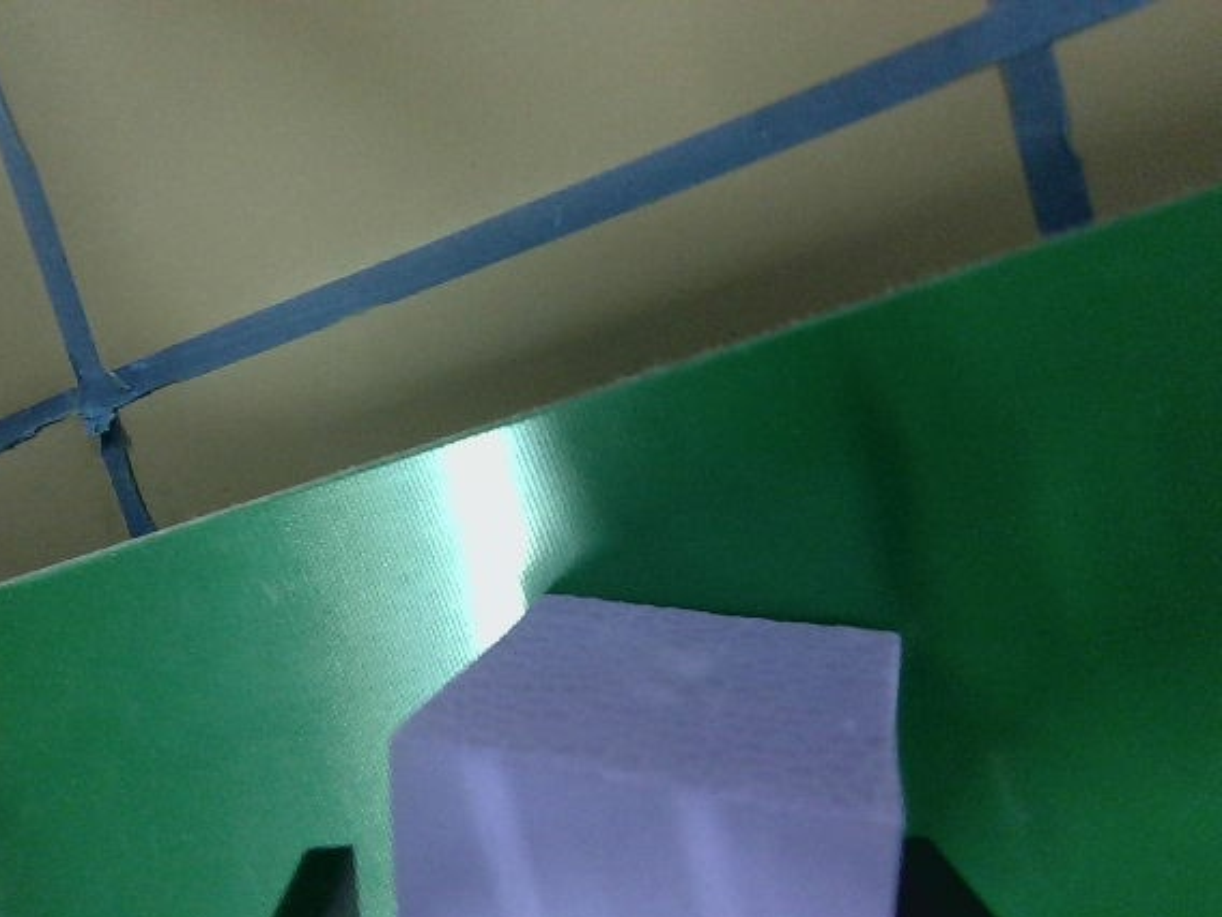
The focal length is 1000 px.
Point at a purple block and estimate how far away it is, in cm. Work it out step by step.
Pixel: (655, 819)
Endpoints: (392, 814), (904, 814)
Span in the image = 904 - 392 = 512 px
Real span ~ 6.6 cm
Depth = focal length * real span / span in the image = 1000 * 6.6 / 512 = 12.9 cm
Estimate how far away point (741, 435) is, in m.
0.160
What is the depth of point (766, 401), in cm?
15.8
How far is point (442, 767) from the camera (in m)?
0.132
